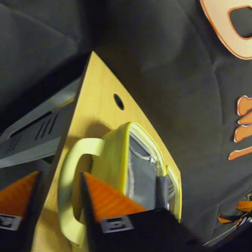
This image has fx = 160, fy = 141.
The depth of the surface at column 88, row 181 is 0.124 meters.
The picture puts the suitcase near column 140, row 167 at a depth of 0.332 meters.
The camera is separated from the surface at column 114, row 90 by 0.489 meters.
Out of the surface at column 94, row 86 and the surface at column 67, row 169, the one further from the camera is the surface at column 94, row 86.
